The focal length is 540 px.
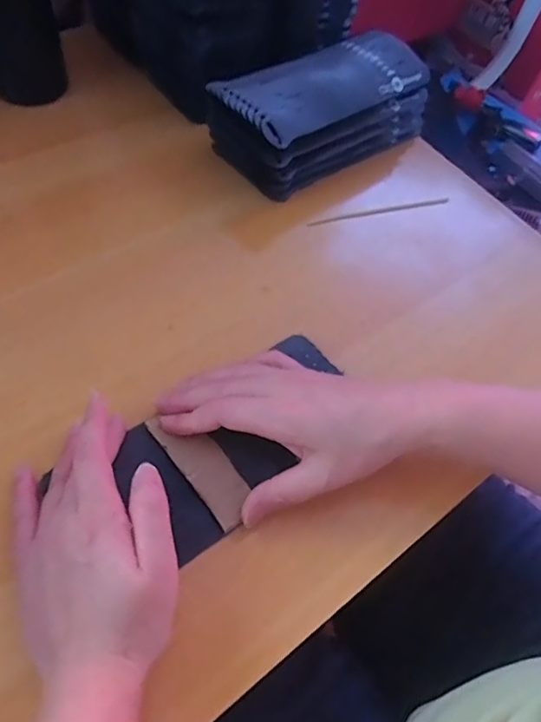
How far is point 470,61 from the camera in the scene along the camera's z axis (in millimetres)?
1192

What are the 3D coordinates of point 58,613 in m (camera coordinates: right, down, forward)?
(-0.100, 0.119, 0.253)

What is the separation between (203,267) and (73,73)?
0.329m

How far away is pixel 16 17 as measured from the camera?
1.731 ft

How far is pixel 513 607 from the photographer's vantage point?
391mm

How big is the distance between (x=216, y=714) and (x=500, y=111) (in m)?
0.813

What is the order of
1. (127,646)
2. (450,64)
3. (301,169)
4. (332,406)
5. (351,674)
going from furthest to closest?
(450,64), (301,169), (351,674), (332,406), (127,646)

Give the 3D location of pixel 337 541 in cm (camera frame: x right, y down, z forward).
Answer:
(4.0, 10.7, 31.8)

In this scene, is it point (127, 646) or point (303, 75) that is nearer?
point (127, 646)

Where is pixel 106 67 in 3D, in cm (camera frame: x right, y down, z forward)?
(-18.2, -32.5, 59.4)

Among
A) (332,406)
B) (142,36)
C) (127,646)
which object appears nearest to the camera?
(127,646)

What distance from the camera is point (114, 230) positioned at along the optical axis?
17.37 inches

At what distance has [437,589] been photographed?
15.56 inches

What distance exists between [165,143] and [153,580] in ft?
1.310

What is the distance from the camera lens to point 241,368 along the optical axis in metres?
0.342

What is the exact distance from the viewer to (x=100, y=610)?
0.242 meters

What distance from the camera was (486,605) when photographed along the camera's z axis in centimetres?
39.0

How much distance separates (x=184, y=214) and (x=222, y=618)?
0.318 m

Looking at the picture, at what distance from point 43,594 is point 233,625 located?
0.332 feet

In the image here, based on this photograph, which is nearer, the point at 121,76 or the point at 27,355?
the point at 27,355

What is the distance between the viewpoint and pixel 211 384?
0.338 meters

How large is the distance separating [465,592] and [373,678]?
9.5cm

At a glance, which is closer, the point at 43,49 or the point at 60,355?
the point at 60,355
